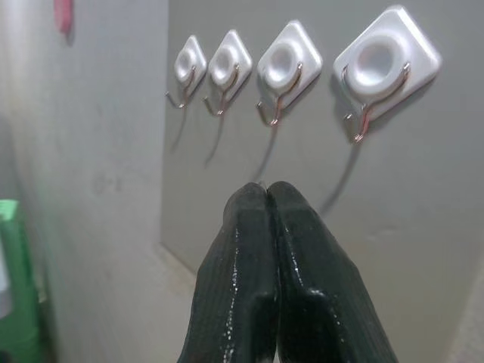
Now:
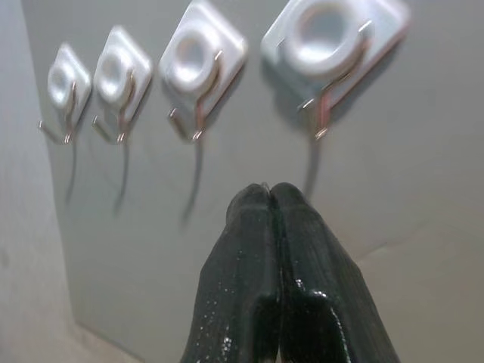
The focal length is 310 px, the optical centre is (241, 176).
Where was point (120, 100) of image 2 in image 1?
[225, 85]
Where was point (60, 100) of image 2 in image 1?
[182, 76]
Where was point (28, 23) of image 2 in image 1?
[171, 14]
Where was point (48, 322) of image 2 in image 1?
[141, 239]
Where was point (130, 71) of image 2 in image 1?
[236, 65]
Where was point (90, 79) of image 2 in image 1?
[206, 64]
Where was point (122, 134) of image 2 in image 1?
[221, 110]
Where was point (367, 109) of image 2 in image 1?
[397, 126]
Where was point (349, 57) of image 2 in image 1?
[391, 86]
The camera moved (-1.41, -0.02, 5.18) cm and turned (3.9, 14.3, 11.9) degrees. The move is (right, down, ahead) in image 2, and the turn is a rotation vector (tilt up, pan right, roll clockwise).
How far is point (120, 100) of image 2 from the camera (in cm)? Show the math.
Same point in image 1: (225, 85)
Lens distortion: small
Corrected for the turn = (225, 85) rotated by (-3.9, -14.3, -11.9) degrees = (129, 117)
Parallax in y = 117 - 100 = 17 px
Pixels from centre = 117 - 176 = -59 px
Depth = (focal length * move down - pixels from centre * move ahead) / parallax = (310 * (-0.02) - (-59) * 5.18) / 17 = (-6.2 - (-305.62)) / 17 = 299.42 / 17 = 17.6 cm
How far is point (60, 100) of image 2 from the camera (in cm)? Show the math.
Same point in image 1: (182, 76)
Lens distortion: small
Corrected for the turn = (182, 76) rotated by (-3.9, -14.3, -11.9) degrees = (79, 114)
Parallax in x = 79 - 60 = 19 px
Pixels from centre = 79 - 241 = -162 px
Depth = (focal length * move right - pixels from centre * move ahead) / parallax = (310 * (-1.41) - (-162) * 5.18) / 19 = (-437.1 - (-839.16)) / 19 = 402.06 / 19 = 21.2 cm
